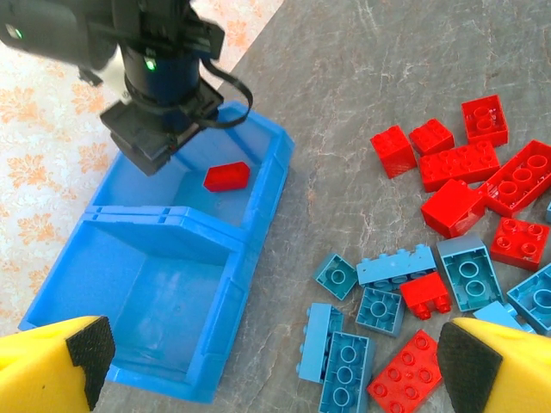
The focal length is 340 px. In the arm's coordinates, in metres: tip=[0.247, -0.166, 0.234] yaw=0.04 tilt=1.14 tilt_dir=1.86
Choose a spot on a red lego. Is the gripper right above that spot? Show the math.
Red lego: at (406, 382)
Spot straight below the gripper: (415, 403)
Offset right in the image ≈ -0.002 m
Offset up in the image ≈ 0.014 m
Image right, in the arm's axes = (cos(yaw), sin(yaw)) = (cos(0.04), sin(0.04)) = (0.999, 0.040)
Image up, in the arm's axes = (-sin(yaw), cos(yaw)) = (-0.040, 0.999)
Move = offset right × image right + offset up × image up = -0.002 × (0.999, 0.040) + 0.014 × (-0.040, 0.999) = (-0.003, 0.014) m
New position = tip + move = (0.247, -0.166) + (-0.003, 0.014) = (0.244, -0.152) m
Distance to move = √((-0.003)² + 0.014²) = 0.014 m
Lined up (within 0.02 m)? 0.014 < 0.02, so yes
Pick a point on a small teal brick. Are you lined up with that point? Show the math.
Small teal brick: at (381, 307)
Spot straight below the gripper: (415, 403)
Offset right in the image ≈ -0.011 m
Offset up in the image ≈ 0.074 m
Image right, in the arm's axes = (cos(yaw), sin(yaw)) = (cos(0.04), sin(0.04)) = (0.999, 0.040)
Image up, in the arm's axes = (-sin(yaw), cos(yaw)) = (-0.040, 0.999)
Move = offset right × image right + offset up × image up = -0.011 × (0.999, 0.040) + 0.074 × (-0.040, 0.999) = (-0.014, 0.073) m
New position = tip + move = (0.247, -0.166) + (-0.014, 0.073) = (0.233, -0.093) m
Distance to move = √((-0.014)² + 0.073²) = 0.074 m
Lined up (within 0.02 m)? 0.074 ≥ 0.02, so no
